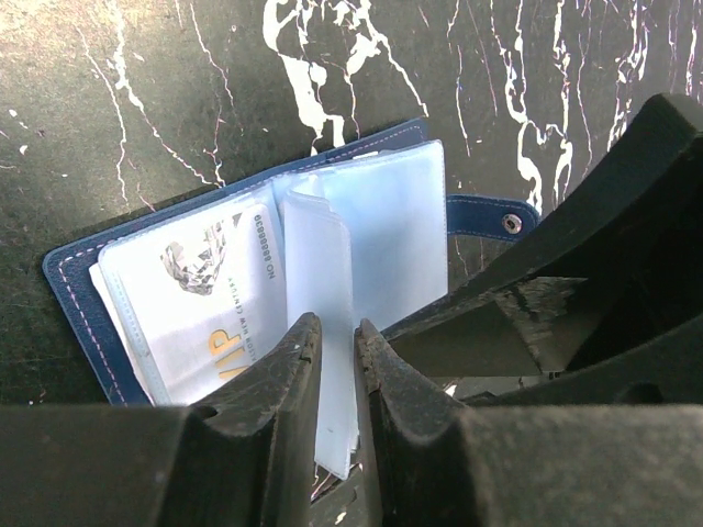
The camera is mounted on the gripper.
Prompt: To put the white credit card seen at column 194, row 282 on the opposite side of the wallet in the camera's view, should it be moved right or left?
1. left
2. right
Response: 2

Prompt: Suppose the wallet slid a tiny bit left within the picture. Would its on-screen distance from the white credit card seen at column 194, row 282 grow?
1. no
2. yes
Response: 1

